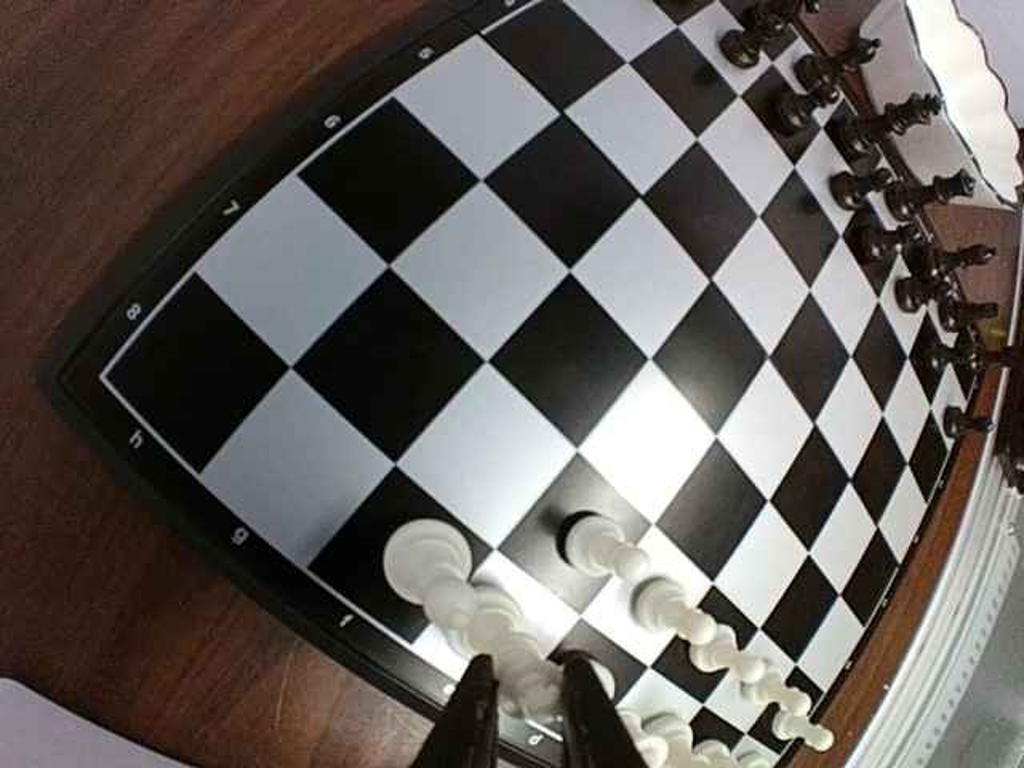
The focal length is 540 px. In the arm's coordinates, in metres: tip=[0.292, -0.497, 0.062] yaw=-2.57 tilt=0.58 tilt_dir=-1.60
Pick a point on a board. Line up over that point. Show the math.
Board: pixel (535, 280)
Where the gripper would land: (532, 679)
Offset right in the picture ≈ 0.012 m
Offset up in the picture ≈ 0.084 m
Picture right, in the arm's axes = (cos(yaw), sin(yaw)) = (cos(-2.57), sin(-2.57)) = (-0.841, -0.541)
Picture up, in the arm's axes = (-sin(yaw), cos(yaw)) = (0.541, -0.841)
Move = offset right × picture right + offset up × picture up = 0.012 × (-0.841, -0.541) + 0.084 × (0.541, -0.841) = (0.035, -0.077) m
Goal = tip + move = (0.292, -0.497) + (0.035, -0.077) = (0.327, -0.574) m
Distance to move = √(0.035² + (-0.077)²) = 0.085 m
Already lined up (within 0.02 m)? 0.085 ≥ 0.02, so no
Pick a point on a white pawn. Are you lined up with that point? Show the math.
White pawn: pixel (599, 551)
Where the gripper would land: (532, 679)
Offset right in the picture ≈ 0.026 m
Offset up in the picture ≈ 0.019 m
Picture right, in the arm's axes = (cos(yaw), sin(yaw)) = (cos(-2.57), sin(-2.57)) = (-0.841, -0.541)
Picture up, in the arm's axes = (-sin(yaw), cos(yaw)) = (0.541, -0.841)
Move = offset right × picture right + offset up × picture up = 0.026 × (-0.841, -0.541) + 0.019 × (0.541, -0.841) = (-0.012, -0.030) m
Goal = tip + move = (0.292, -0.497) + (-0.012, -0.030) = (0.280, -0.527) m
Distance to move = √((-0.012)² + (-0.030)²) = 0.032 m
Lined up (within 0.02 m)? 0.032 ≥ 0.02, so no
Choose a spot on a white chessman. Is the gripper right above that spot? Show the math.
White chessman: pixel (712, 656)
Where the gripper would land: (532, 679)
Offset right in the picture ≈ 0.069 m
Offset up in the picture ≈ -0.021 m (measured parallel to the ground, though from here the point appears above the landing spot)
Picture right, in the arm's axes = (cos(yaw), sin(yaw)) = (cos(-2.57), sin(-2.57)) = (-0.841, -0.541)
Picture up, in the arm's axes = (-sin(yaw), cos(yaw)) = (0.541, -0.841)
Move = offset right × picture right + offset up × picture up = 0.069 × (-0.841, -0.541) + (-0.021) × (0.541, -0.841) = (-0.069, -0.020) m
Goal = tip + move = (0.292, -0.497) + (-0.069, -0.020) = (0.223, -0.517) m
Distance to move = √((-0.069)² + (-0.020)²) = 0.072 m
Lined up (within 0.02 m)? 0.072 ≥ 0.02, so no
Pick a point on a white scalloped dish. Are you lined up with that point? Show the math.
White scalloped dish: pixel (933, 52)
Where the gripper would land: (532, 679)
Offset right in the picture ≈ 0.205 m
Offset up in the picture ≈ 0.225 m
Picture right, in the arm's axes = (cos(yaw), sin(yaw)) = (cos(-2.57), sin(-2.57)) = (-0.841, -0.541)
Picture up, in the arm's axes = (-sin(yaw), cos(yaw)) = (0.541, -0.841)
Move = offset right × picture right + offset up × picture up = 0.205 × (-0.841, -0.541) + 0.225 × (0.541, -0.841) = (-0.051, -0.300) m
Goal = tip + move = (0.292, -0.497) + (-0.051, -0.300) = (0.241, -0.797) m
Distance to move = √((-0.051)² + (-0.300)²) = 0.304 m
Lined up (within 0.02 m)? 0.304 ≥ 0.02, so no
